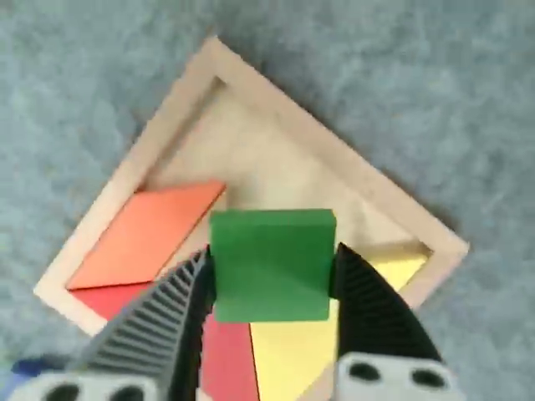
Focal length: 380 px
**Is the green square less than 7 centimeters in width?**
yes

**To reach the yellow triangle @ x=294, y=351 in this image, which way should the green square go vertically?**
down

